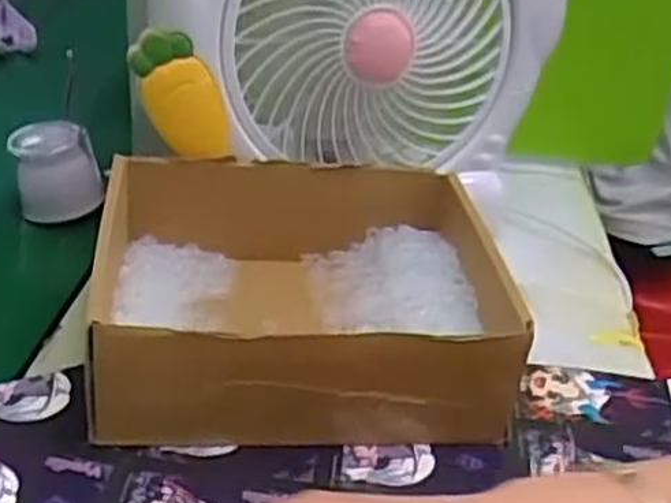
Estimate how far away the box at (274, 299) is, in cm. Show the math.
Endpoints: (86, 316), (532, 319)
True span ≈ 24.4 cm
Span in the image = √((532 − 86)² + (319 − 316)²) = 446 px
Focal length ≈ 880 px
Depth = focal length × true span / span in the image = 880 × 24.4 / 446 = 48.1 cm
